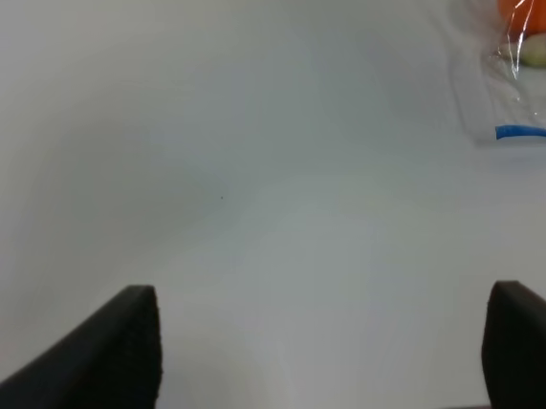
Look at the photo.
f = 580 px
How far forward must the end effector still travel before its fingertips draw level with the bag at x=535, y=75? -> ~0.370 m
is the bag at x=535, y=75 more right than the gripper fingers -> yep
